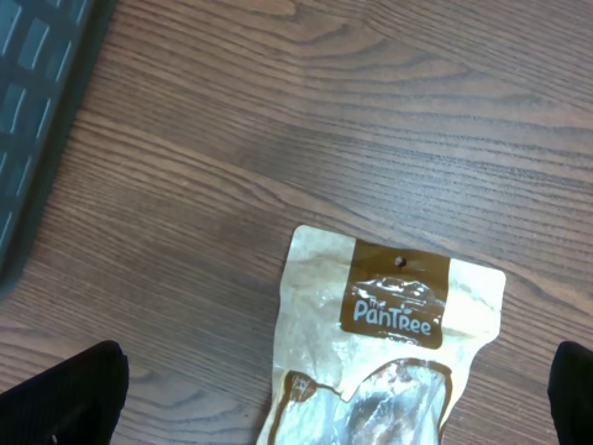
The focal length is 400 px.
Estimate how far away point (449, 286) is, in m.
0.277
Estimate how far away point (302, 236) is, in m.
0.287
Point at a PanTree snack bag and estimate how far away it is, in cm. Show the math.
Pixel: (389, 310)
Edge pixels: (276, 334), (471, 363)
Size in pixels = √((471 - 276)² + (363 - 334)²) = 197 px
True size ≈ 13.9 cm
Depth = focal length × true size / size in pixels = 400 × 13.9 / 197 = 28.2 cm
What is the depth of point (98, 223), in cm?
28.8
